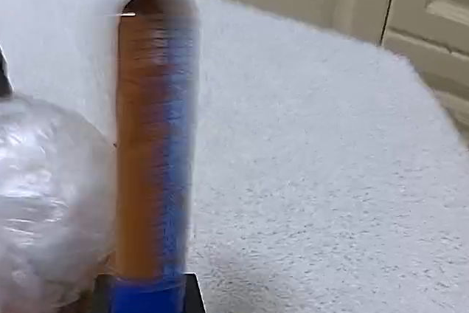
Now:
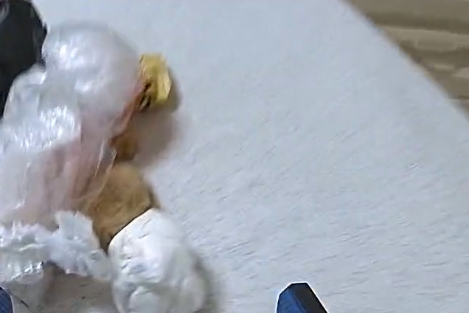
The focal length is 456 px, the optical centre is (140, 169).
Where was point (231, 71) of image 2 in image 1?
[267, 193]
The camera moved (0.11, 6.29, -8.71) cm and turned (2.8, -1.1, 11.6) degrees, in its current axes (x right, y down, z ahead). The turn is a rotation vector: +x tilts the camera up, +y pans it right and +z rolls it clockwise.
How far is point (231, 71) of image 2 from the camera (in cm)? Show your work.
In image 1: (267, 193)
Lens distortion: small
Without the rotation = (267, 193) rotated by (-2.8, 1.1, -11.6) degrees = (281, 188)
Parallax in y = 188 − 71 = 117 px
Pixels from centre = 188 − 169 = 19 px
Depth = (focal length × move down − pixels from centre × move ahead) / parallax = (456 × 6.29 − 19 × (-8.71)) / 117 = (2868.24 − (-165.49)) / 117 = 3033.73 / 117 = 25.9 cm
